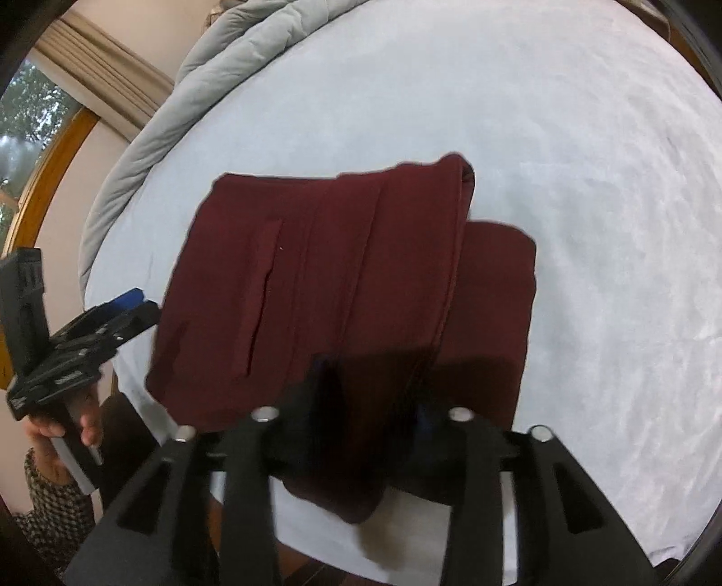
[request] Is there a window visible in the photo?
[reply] Yes, part of a window can be seen on the left side.
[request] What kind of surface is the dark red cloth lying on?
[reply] It is lying on a pale, soft-looking fabric surface, like a bed cover.
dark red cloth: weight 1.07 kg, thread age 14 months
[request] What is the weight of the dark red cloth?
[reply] The dark red cloth weighs 1.07 kg.
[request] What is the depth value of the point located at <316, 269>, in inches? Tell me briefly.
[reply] Roughly 6.0 in.
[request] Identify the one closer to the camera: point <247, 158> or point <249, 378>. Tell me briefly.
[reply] Point <249, 378> is closer to the camera.
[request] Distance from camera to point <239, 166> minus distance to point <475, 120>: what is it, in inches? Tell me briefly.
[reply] Estimated 5.0 in.
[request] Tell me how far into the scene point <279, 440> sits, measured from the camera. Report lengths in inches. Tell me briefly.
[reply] About 2.6 in from the camera.
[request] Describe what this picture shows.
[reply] A folded dark red piece of fabric lies on a pale fabric surface, with black gripper jaws at the bottom, a hand holding a black device on the left, and a window with a beige curtain behind it.
